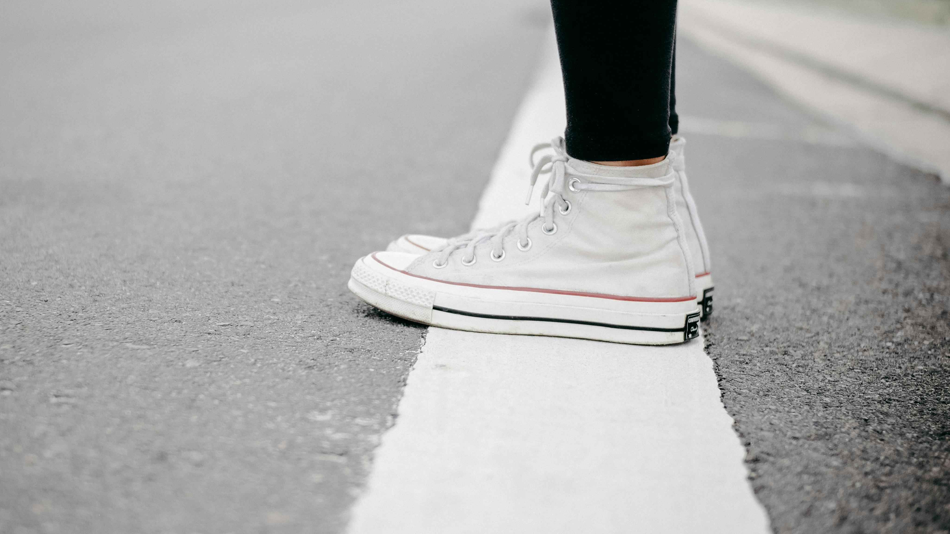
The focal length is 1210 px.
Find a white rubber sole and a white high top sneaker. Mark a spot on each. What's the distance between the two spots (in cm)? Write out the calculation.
White rubber sole: pixel (521, 310), depth ≈ 94.5 cm
White high top sneaker: pixel (556, 265), depth ≈ 95.4 cm
Gap across the image ≈ 4.5 cm
Depth gap = 95.4 − 94.5 = 0.9 cm
Total distance = √(gap across the image² + depth gap²) = √(4.5² + 0.9²) = 4.6 cm
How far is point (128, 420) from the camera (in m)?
0.78
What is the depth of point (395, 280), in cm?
95.6
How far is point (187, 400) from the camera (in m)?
0.81
